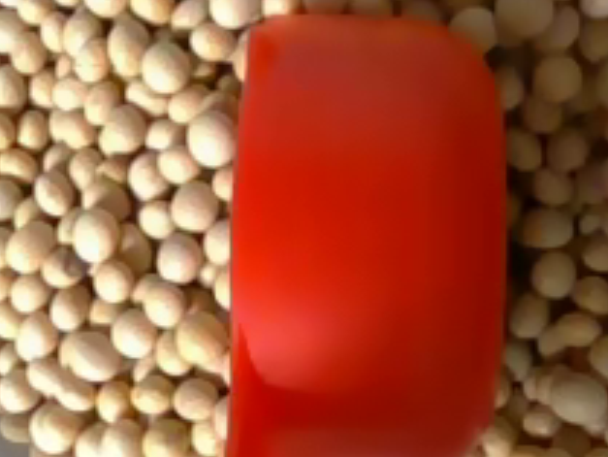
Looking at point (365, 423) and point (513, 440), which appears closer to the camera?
point (365, 423)

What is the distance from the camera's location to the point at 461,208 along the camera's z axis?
0.359ft

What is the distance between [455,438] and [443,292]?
0.059 feet

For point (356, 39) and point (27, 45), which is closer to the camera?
point (356, 39)

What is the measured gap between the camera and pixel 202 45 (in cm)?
14.2

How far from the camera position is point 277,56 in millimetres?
118

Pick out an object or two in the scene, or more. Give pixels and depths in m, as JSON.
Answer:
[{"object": "red scoop", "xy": [368, 248], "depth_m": 0.105}]

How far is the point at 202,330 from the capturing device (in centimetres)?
13.9

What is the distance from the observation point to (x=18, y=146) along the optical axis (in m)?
0.15

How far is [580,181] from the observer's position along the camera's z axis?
13.1cm

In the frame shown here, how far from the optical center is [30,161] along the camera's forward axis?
14.9 cm

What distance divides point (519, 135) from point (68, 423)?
0.08 meters

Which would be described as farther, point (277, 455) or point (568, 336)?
point (568, 336)

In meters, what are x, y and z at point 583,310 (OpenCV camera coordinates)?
(0.038, 0.012, 0.134)

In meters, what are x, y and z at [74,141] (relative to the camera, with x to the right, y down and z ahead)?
(-0.036, -0.014, 0.147)

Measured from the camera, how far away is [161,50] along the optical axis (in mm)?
143

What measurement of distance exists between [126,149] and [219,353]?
3.4 centimetres
